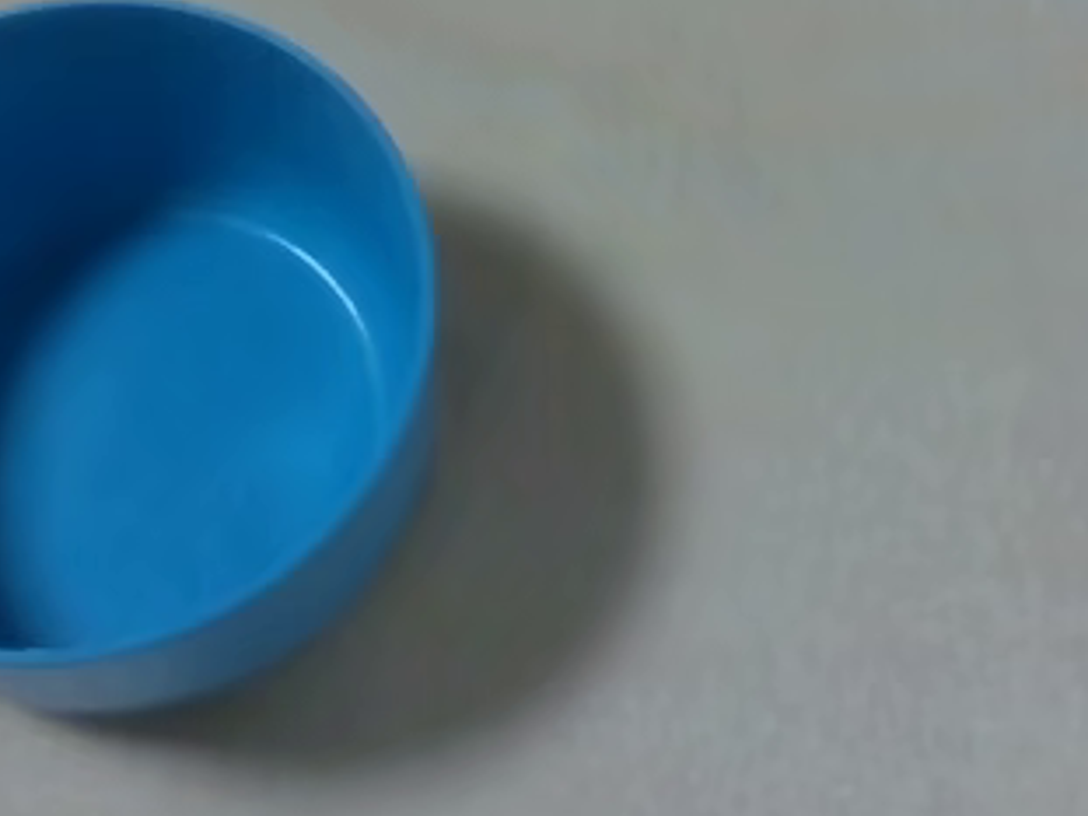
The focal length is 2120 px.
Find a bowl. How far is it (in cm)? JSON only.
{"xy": [68, 337], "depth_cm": 39.1}
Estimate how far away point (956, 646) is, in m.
0.364
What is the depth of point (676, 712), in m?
0.359
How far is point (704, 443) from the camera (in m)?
0.381
